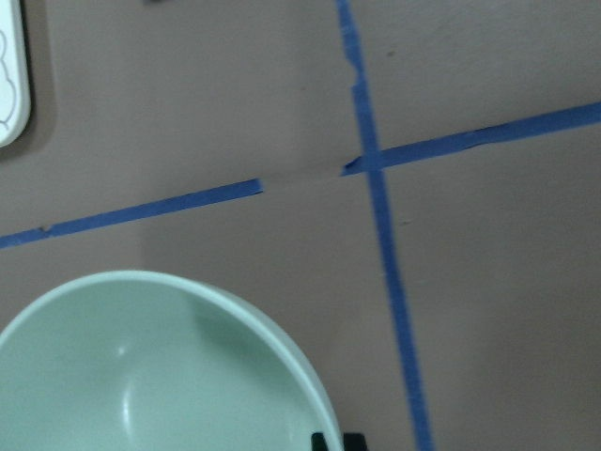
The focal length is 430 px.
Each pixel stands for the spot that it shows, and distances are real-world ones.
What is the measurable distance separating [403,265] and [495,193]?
61 millimetres

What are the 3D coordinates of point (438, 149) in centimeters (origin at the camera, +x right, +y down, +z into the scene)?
(7.4, -4.0, 23.5)

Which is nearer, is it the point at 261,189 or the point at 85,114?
the point at 261,189

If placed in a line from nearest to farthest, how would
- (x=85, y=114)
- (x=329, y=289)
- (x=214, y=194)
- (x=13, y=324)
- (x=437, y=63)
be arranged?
(x=13, y=324)
(x=437, y=63)
(x=329, y=289)
(x=214, y=194)
(x=85, y=114)

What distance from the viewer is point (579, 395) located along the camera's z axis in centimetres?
21.2

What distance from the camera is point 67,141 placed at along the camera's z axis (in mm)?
336

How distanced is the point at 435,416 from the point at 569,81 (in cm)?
18.6

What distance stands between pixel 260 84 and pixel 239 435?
0.657 ft

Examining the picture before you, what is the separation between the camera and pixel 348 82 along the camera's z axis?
0.830 feet

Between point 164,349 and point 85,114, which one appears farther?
point 85,114

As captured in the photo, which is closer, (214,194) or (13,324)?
(13,324)

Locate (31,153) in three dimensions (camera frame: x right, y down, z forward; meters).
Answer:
(-0.219, -0.057, 0.351)

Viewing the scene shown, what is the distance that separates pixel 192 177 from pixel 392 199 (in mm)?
136

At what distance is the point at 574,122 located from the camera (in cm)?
21.1

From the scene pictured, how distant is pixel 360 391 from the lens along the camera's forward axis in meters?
0.253

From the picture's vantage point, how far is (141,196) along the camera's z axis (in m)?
0.311

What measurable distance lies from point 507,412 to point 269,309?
0.143 m

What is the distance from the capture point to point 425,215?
0.782 ft

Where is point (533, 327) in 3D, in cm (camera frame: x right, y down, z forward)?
(11.7, 5.2, 21.9)

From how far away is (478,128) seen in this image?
22.7cm

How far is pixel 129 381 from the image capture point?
203 millimetres

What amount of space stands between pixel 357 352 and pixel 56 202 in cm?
25.9

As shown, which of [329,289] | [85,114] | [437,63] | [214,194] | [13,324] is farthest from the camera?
[85,114]
